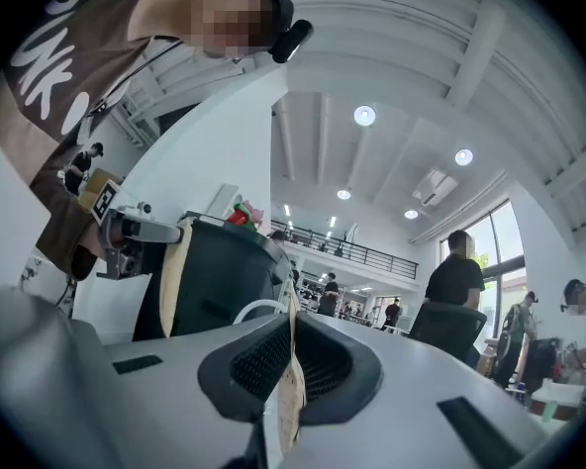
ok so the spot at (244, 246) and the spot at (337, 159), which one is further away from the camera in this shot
The spot at (337, 159) is deeper.
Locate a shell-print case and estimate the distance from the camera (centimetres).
I don't see the shell-print case anywhere in the frame.
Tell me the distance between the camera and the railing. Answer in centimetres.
Roughly 629 centimetres.
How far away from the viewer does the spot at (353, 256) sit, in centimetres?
Roughly 646 centimetres from the viewpoint.
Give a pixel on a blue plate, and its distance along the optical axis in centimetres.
No blue plate in view, so I can't say.
